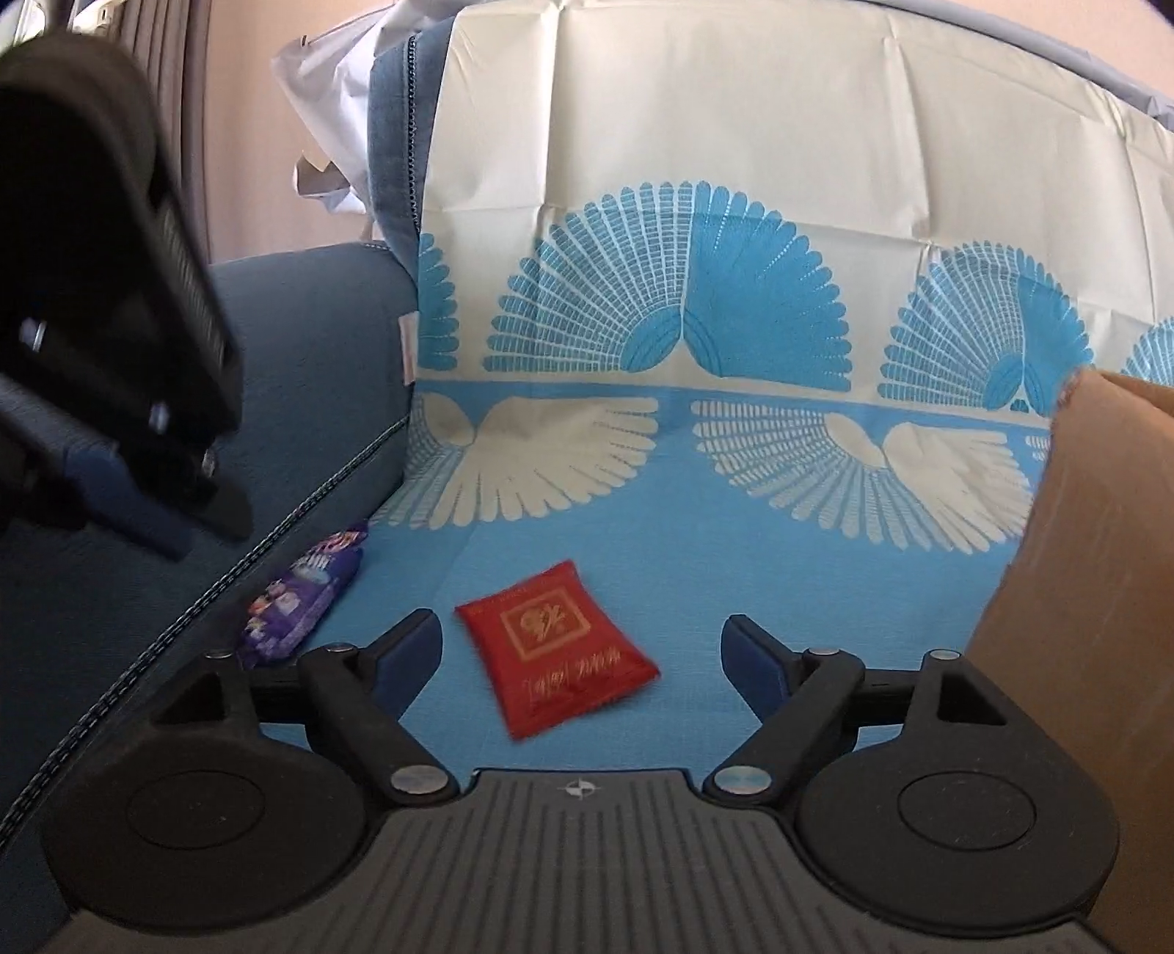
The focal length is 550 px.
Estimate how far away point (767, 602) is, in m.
0.232
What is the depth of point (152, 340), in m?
0.069
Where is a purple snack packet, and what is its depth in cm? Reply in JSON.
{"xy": [309, 595], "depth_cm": 22.0}
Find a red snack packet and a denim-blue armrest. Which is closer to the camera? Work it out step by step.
Red snack packet: at (558, 646), depth ≈ 19.4 cm
Denim-blue armrest: at (309, 346), depth ≈ 26.1 cm
Compare the depths: 19.4 < 26.1
Closer to the camera: red snack packet
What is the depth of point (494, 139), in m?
0.369
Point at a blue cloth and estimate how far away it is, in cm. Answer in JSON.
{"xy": [661, 558], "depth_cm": 26.6}
